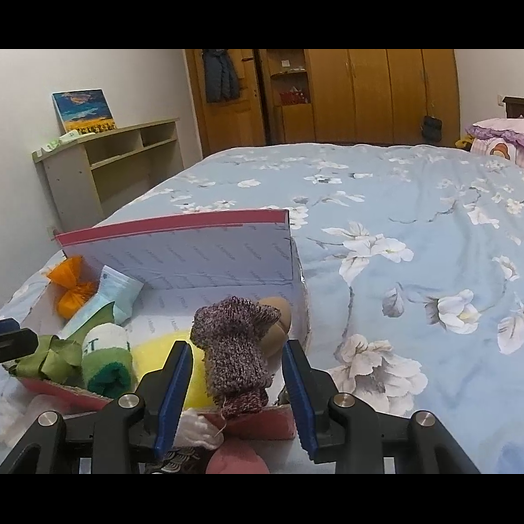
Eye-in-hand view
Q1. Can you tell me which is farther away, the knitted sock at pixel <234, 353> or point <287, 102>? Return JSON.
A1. {"answer": "point <287, 102>"}

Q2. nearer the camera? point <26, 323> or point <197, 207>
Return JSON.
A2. {"answer": "point <26, 323>"}

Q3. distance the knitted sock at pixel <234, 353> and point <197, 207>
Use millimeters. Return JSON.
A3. {"answer_mm": 450}

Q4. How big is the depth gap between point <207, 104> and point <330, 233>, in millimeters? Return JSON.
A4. {"answer_mm": 2619}

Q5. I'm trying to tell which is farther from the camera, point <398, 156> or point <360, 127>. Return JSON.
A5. {"answer": "point <360, 127>"}

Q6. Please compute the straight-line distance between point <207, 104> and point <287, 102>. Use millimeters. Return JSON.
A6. {"answer_mm": 969}

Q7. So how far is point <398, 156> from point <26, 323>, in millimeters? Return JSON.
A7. {"answer_mm": 1187}

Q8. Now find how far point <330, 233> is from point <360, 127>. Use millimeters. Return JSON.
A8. {"answer_mm": 2606}

